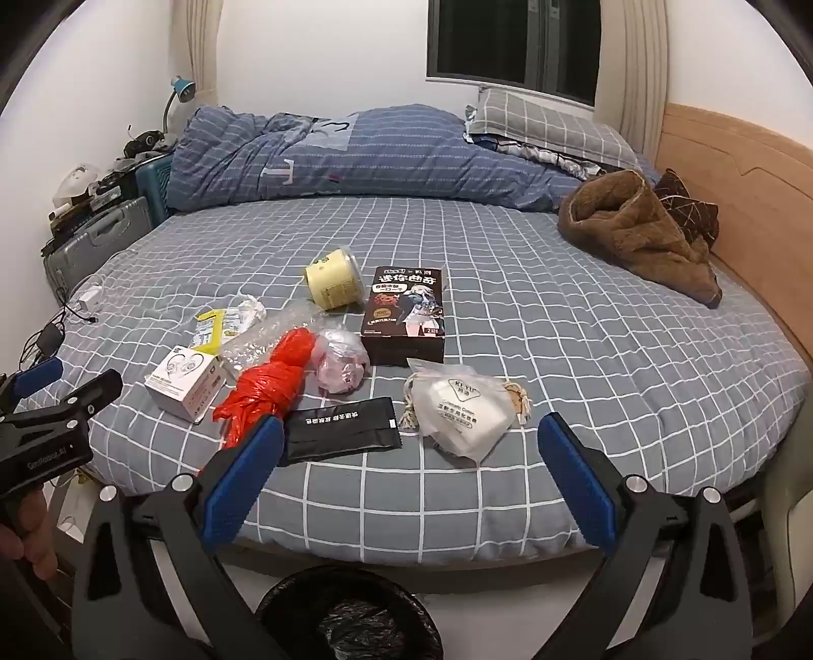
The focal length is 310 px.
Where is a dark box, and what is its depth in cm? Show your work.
Pixel: (402, 324)
Edges: (364, 314), (443, 318)
Size in pixels = √((443 − 364)² + (318 − 314)²) = 79 px
Physical size ≈ 8.9 cm
Distance from the camera = focal length × physical size / size in pixels = 310 × 8.9 / 79 = 34.9 cm
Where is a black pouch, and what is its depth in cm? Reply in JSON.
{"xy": [317, 434], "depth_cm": 26.7}
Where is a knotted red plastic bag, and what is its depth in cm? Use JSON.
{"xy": [267, 388], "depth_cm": 25.5}
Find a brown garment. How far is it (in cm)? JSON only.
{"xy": [614, 216], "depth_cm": 59.6}
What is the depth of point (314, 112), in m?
1.069
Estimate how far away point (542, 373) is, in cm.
34.9
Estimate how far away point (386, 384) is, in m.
0.328
